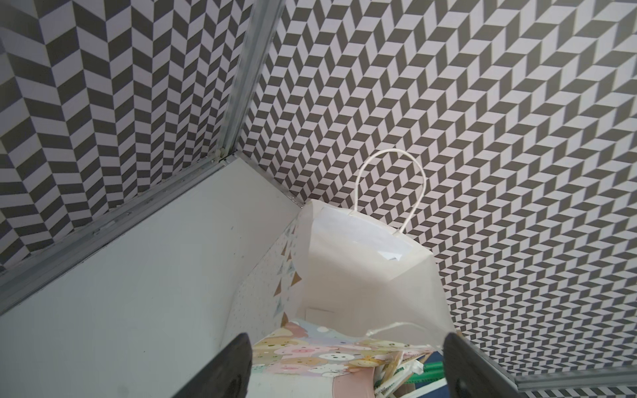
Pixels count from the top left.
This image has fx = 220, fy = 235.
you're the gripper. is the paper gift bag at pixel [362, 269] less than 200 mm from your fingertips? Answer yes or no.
No.
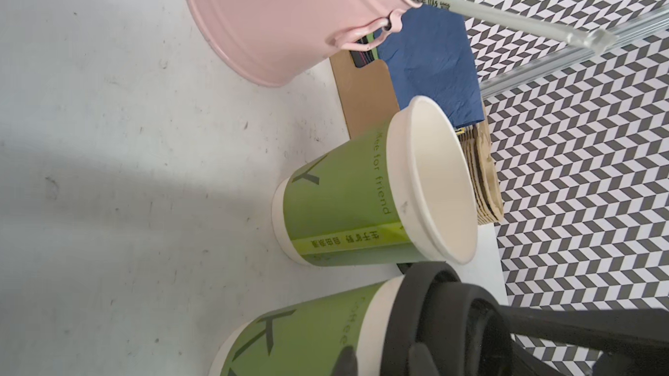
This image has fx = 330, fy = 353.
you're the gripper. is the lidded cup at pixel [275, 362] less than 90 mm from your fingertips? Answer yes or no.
Yes.
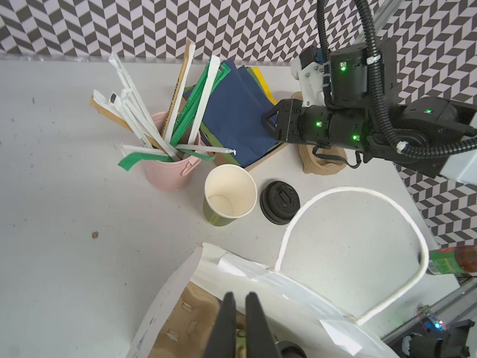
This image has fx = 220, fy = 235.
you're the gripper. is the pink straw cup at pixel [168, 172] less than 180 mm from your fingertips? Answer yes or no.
No.
